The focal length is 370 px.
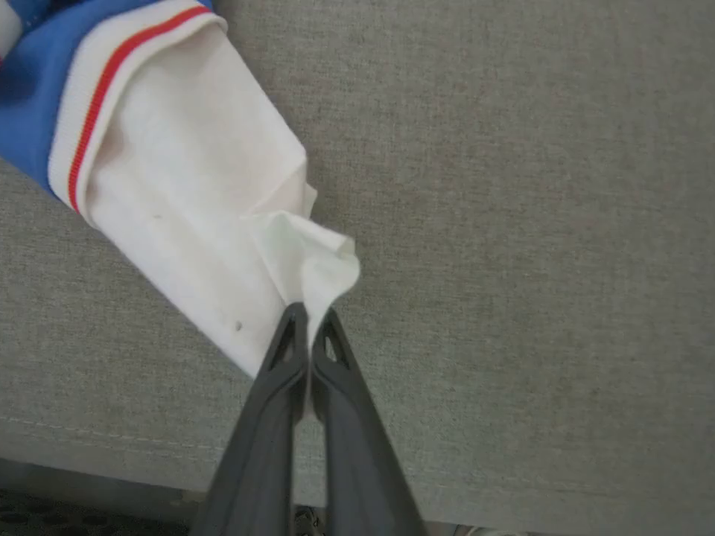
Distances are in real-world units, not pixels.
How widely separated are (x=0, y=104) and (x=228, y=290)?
0.10 meters

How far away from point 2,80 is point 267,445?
0.458 ft

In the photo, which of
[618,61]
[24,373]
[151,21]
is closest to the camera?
[151,21]

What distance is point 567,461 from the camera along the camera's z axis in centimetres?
14.9

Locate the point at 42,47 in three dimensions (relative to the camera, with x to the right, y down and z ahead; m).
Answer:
(-0.094, -0.067, 0.095)

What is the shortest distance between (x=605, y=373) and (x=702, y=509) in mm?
73

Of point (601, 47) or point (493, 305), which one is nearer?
point (493, 305)

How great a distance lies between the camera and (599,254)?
154 mm

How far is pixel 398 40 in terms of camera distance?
158 mm

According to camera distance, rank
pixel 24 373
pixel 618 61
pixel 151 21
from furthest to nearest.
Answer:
pixel 618 61
pixel 24 373
pixel 151 21

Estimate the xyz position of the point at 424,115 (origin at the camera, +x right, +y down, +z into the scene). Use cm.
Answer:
(2.7, -6.3, 15.3)

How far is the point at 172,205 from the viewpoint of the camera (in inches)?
4.14

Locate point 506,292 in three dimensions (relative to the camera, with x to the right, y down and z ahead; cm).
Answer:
(5.6, 0.9, 14.8)

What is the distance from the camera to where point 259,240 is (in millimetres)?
104

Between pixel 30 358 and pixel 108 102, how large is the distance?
0.351 feet

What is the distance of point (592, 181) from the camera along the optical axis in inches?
6.20

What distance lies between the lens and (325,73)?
0.496 ft

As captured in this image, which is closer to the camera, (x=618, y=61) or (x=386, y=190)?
(x=386, y=190)

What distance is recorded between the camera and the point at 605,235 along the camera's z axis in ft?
0.51

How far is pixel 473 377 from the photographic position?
144mm

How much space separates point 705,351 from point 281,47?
212mm

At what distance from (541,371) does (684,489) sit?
0.261 feet
